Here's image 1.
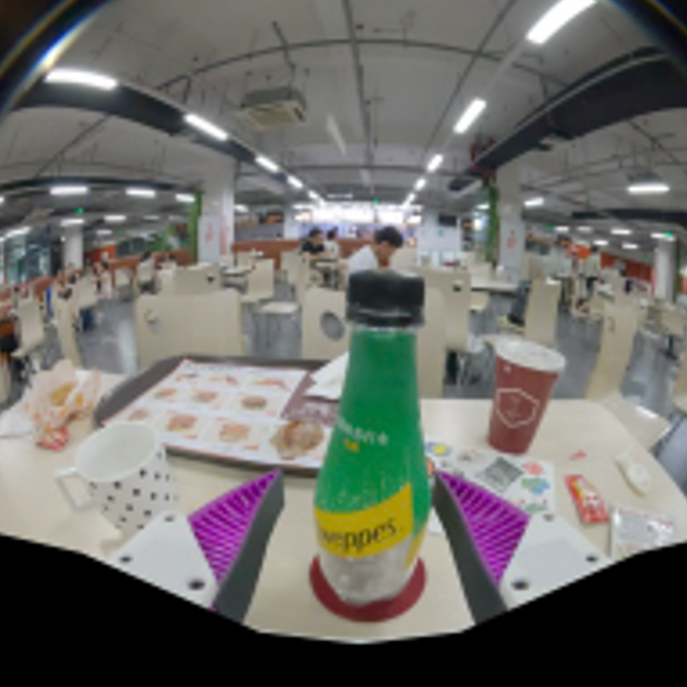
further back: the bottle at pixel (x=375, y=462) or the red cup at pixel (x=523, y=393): The red cup.
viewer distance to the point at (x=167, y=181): 5979 mm.
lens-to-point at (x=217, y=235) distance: 6446 mm.
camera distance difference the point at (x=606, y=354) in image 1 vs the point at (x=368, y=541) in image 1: 795 mm.
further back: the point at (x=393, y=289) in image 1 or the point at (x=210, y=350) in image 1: The point at (x=210, y=350) in image 1.
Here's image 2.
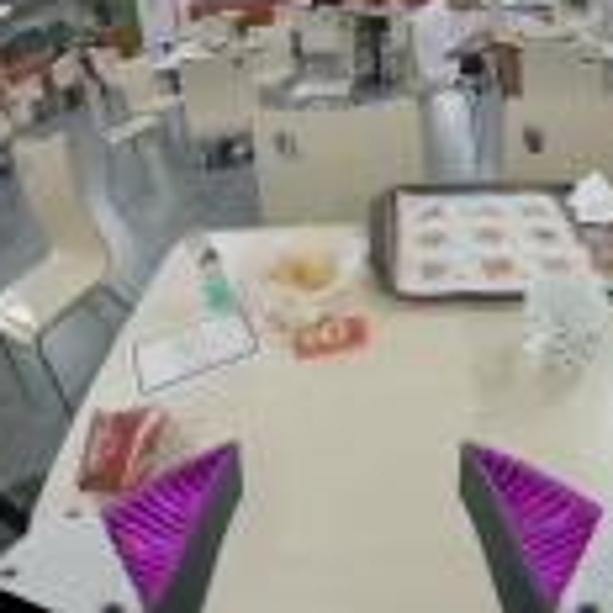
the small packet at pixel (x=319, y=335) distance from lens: 537 mm.
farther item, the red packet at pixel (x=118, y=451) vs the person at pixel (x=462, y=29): The person.
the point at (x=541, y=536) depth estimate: 86 mm.
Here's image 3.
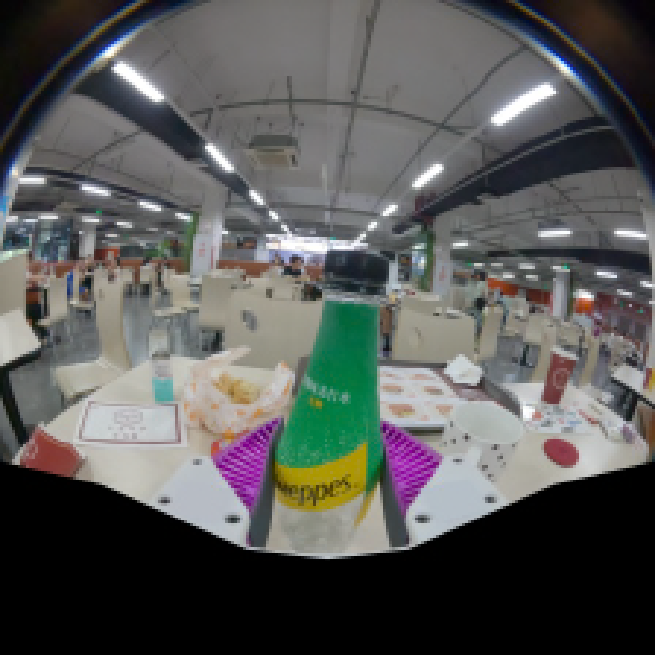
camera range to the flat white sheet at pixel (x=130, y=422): 239 mm.
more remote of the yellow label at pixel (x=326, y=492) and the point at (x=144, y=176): The point at (x=144, y=176).
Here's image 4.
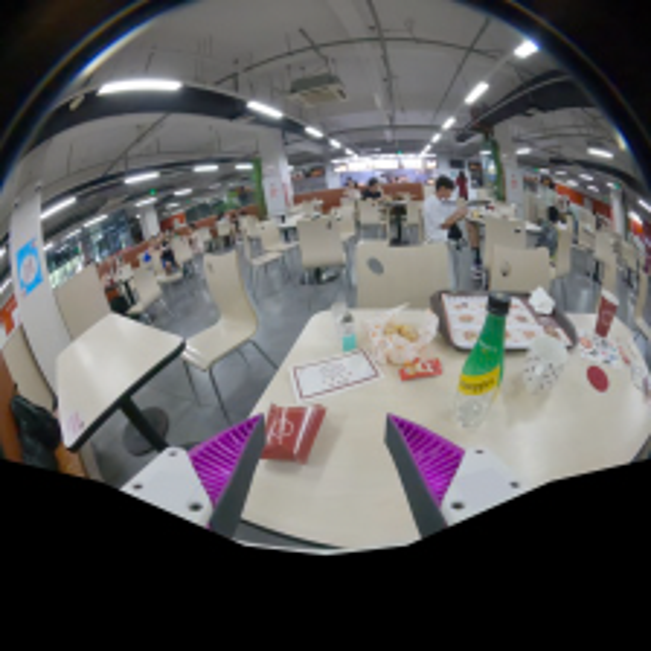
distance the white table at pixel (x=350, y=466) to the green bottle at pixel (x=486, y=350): 244 mm.
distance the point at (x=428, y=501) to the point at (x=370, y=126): 8259 mm.
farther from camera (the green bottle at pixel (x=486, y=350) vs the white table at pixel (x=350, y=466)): The white table.
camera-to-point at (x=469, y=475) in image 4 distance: 71 mm.
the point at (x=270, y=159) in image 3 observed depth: 3606 mm.
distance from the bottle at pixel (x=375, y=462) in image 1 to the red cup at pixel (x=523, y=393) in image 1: 264 mm.
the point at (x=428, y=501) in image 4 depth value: 67 mm.
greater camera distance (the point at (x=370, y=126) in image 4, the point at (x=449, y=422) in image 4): The point at (x=370, y=126) in image 4.
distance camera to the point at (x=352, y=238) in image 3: 7604 mm.
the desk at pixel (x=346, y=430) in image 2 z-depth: 439 mm.
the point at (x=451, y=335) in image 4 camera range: 538 mm.
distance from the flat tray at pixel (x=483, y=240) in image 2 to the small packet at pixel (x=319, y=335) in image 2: 284 mm.
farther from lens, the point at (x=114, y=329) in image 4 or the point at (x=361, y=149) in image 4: The point at (x=361, y=149) in image 4.
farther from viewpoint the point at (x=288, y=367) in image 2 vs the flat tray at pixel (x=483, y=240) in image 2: The flat tray at pixel (x=483, y=240) in image 2.
